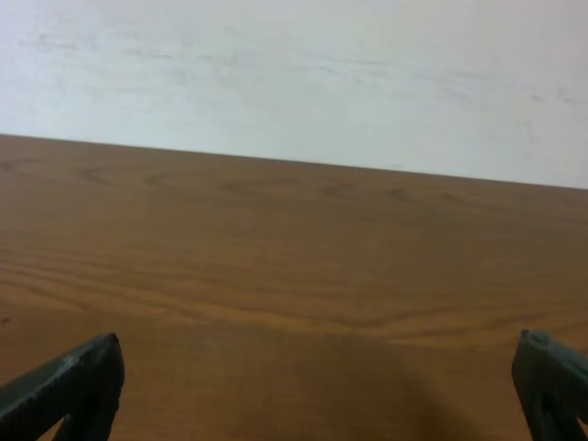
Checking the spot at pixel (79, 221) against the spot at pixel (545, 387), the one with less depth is the spot at pixel (545, 387).
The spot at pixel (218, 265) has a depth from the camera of 38.9 cm.
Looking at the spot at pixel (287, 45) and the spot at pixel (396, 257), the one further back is the spot at pixel (287, 45).
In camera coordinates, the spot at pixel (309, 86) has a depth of 54.8 cm.
